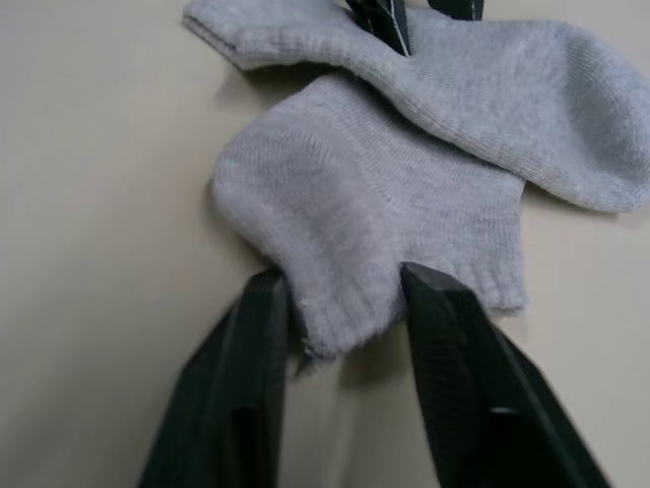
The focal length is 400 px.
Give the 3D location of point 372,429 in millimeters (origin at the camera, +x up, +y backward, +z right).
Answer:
(-42, -90, 10)

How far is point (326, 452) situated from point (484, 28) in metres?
0.150

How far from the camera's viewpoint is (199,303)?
9.6cm

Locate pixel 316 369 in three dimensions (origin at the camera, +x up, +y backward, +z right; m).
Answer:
(-0.031, -0.095, -0.002)

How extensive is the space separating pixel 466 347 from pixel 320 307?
0.106ft

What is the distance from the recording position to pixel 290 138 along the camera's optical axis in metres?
0.097

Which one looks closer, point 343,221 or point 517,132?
point 343,221

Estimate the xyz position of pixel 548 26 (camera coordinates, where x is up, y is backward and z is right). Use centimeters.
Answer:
(7.8, -14.4, 8.1)

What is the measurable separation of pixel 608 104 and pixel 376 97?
8.0cm

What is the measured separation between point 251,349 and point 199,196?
0.064 m

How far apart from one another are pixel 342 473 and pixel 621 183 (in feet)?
0.415

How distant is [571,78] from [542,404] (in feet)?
0.414

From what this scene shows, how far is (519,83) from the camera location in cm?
13.6

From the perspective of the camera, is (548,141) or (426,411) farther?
(548,141)

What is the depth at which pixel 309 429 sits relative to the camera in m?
0.087

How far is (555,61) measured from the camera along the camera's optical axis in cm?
14.1

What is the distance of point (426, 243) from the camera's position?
0.348 feet

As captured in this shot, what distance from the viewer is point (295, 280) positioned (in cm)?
8.7

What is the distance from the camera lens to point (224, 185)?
96 mm

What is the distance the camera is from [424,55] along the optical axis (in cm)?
13.5
